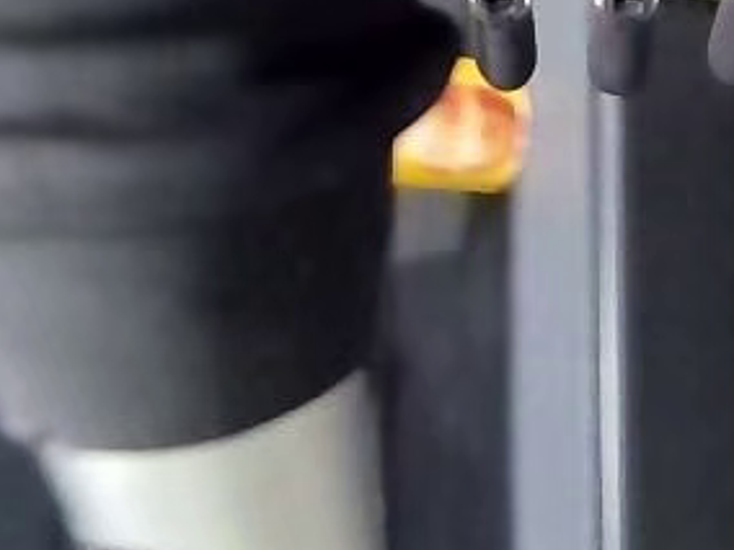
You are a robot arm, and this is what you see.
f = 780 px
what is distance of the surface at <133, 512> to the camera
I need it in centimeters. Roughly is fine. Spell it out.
nine centimetres
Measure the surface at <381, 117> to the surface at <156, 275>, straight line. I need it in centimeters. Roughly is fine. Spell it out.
two centimetres
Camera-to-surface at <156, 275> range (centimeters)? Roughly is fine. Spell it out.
seven centimetres
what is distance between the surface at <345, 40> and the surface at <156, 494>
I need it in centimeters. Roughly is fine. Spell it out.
five centimetres
